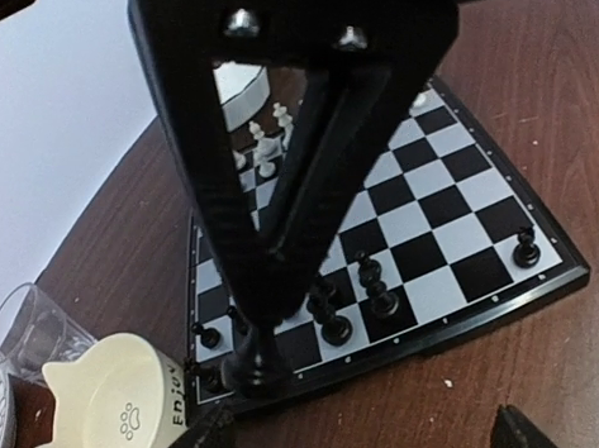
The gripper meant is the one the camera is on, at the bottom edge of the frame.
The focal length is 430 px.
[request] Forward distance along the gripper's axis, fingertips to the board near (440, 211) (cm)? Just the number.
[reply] 20.7
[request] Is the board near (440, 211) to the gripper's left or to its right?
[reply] right
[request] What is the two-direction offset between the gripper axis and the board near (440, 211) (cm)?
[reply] right 5.3 and down 3.8
